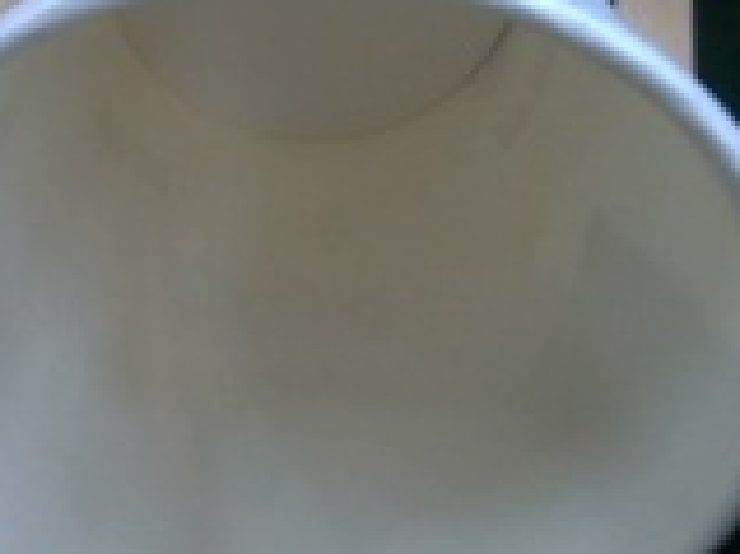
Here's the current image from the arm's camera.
[request] Depth estimate for point (709, 379), please. (Unit: metres) Tell me briefly.
[reply] About 0.09 meters.
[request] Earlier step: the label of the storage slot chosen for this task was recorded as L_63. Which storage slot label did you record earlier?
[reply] The storage slot label I recorded was L_63.
[request] What's nearer the camera in this picture, point (328, 342) or point (160, 542)? Tell me briefly.
[reply] Point (160, 542).
[request] Would you say point (570, 439) lies more than 0.06 meters from where the camera is?
[reply] Yes.
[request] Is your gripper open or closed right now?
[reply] I can't tell, because no gripper fingers are visible in this picture.
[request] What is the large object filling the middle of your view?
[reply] The inside of a cup
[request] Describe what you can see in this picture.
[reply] A blurry close-up looks into a pale, greyish round cup, with its light rim curving across the top and a thin curved line marking the edge of its base inside.
[request] Estimate the camera's range to the cup at (323, 314). (Unit: metres) Tell me briefly.
[reply] Depth: 0.12 meters.
